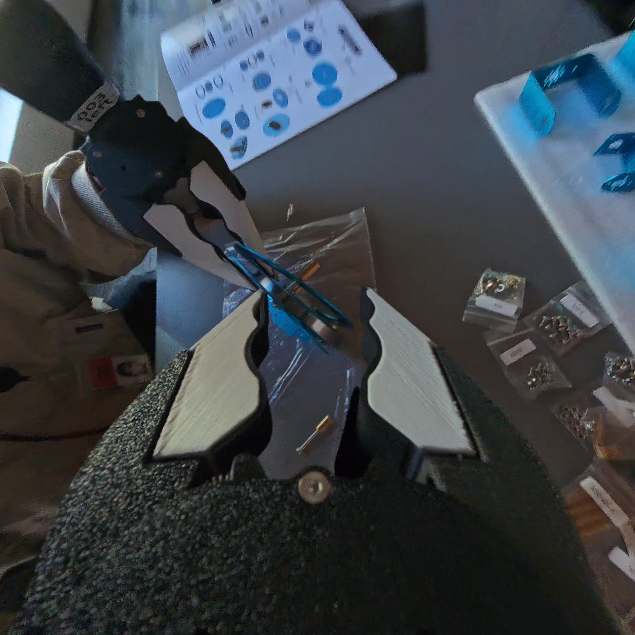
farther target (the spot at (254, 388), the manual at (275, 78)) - the manual at (275, 78)
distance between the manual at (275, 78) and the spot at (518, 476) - 52.0 cm
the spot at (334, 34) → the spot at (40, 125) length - 216.2 cm
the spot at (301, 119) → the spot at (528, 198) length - 29.2 cm
